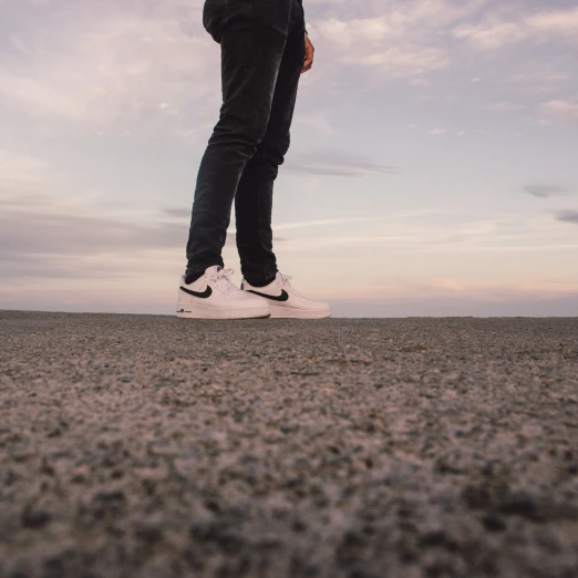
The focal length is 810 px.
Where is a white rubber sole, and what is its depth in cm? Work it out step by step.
Pixel: (220, 312)
Opposite edges: (177, 311), (269, 313)
Apparent size = sqrt((269 - 177)^2 + (313 - 311)^2) = 92 px
Real size ≈ 29.4 cm
Distance = focal length * real size / apparent size = 810 * 29.4 / 92 = 258.8 cm
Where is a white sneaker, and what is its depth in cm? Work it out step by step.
Pixel: (218, 298)
Opposite edges: (177, 292), (269, 307)
Apparent size = sqrt((269 - 177)^2 + (307 - 292)^2) = 93 px
Real size ≈ 29.6 cm
Distance = focal length * real size / apparent size = 810 * 29.6 / 93 = 257.8 cm
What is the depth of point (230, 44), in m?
2.58
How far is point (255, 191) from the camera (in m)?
2.91
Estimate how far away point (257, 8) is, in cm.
252.4
